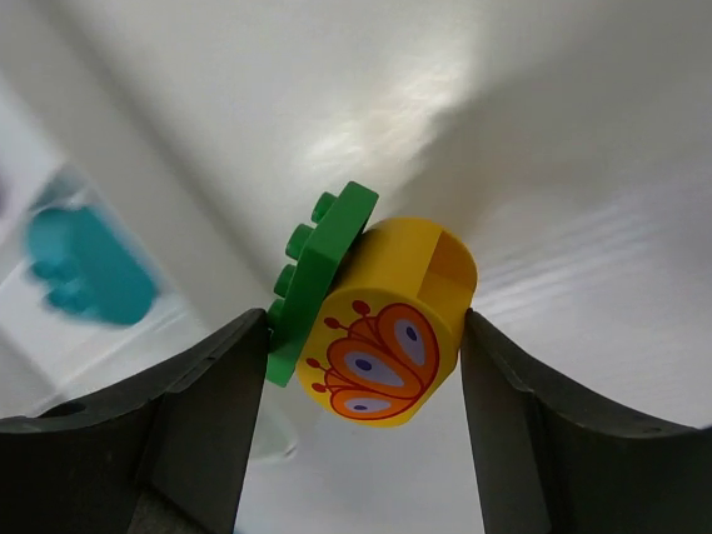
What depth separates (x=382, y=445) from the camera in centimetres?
27.0

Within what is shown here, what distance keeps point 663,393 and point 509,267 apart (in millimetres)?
78

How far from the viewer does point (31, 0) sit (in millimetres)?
204

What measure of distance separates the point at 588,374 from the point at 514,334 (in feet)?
0.109

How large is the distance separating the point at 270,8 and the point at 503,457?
6.44 inches

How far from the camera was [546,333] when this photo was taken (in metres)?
0.193

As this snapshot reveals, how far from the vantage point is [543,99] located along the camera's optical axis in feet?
0.497

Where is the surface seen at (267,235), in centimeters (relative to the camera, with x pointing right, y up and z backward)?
(-4.1, 1.4, -22.9)

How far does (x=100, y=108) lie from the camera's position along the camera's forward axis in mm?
208

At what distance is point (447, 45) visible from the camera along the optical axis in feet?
0.512

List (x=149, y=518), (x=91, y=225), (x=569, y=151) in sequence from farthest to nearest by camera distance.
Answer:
(x=91, y=225), (x=569, y=151), (x=149, y=518)

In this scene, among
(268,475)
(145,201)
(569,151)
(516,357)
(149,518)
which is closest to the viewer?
(149,518)

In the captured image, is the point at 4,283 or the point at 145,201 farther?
the point at 4,283

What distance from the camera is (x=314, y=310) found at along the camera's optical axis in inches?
5.03

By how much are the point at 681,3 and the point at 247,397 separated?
6.14 inches

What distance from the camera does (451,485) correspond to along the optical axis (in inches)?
10.35

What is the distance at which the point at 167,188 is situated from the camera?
217mm

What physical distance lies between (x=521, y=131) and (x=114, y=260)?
192mm

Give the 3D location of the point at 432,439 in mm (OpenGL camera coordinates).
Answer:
(39, -88, -251)

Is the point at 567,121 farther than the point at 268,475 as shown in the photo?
No

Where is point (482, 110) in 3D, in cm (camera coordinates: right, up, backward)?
(4.2, 5.2, -16.1)

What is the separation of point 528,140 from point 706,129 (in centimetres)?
5.1
